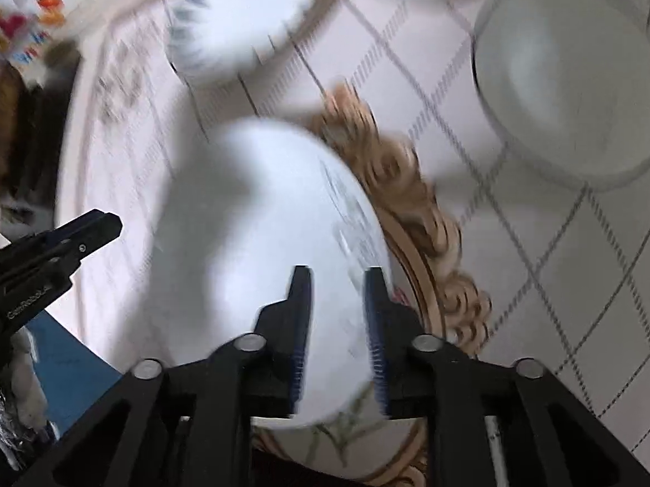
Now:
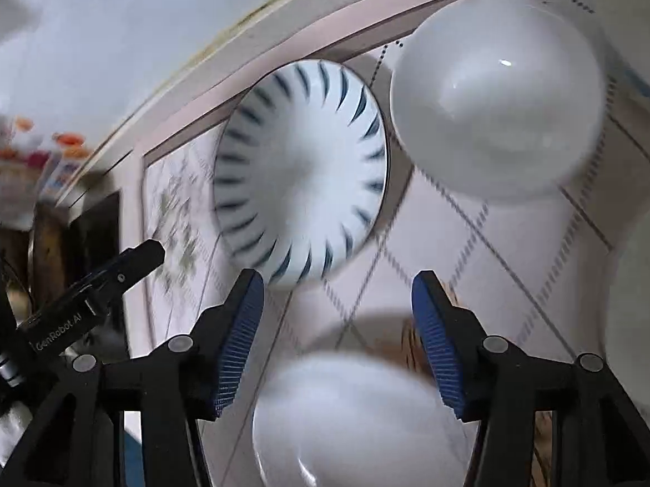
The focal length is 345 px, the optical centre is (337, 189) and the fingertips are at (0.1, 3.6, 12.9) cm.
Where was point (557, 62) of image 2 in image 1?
out of view
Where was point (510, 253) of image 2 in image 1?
[409, 61]
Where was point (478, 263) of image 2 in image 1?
[381, 71]
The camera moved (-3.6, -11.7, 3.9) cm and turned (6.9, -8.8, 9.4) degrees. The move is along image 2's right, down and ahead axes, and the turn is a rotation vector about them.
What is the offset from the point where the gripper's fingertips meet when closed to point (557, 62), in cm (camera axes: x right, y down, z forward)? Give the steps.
Same point in image 1: out of view, so can't triangulate
Depth by eye ≈ 16.8 cm
Right of the camera ≈ 13.5 cm
Down from the camera ≈ -7.8 cm
From the fingertips = (right, down, depth) − fingertips = (13.5, -7.8, 16.8) − (0.1, 3.6, 12.9) = (13.4, -11.4, 3.9) cm
Between the fingers? no
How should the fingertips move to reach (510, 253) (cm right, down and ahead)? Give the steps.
Same point in image 1: (409, 61)
Lens distortion: too large to triangulate
Depth by eye ≈ 19.4 cm
Right of the camera ≈ 10.9 cm
Down from the camera ≈ 4.0 cm
From the fingertips = (right, down, depth) − fingertips = (10.9, 4.0, 19.4) − (0.1, 3.6, 12.9) = (10.8, 0.4, 6.5) cm
Between the fingers? no
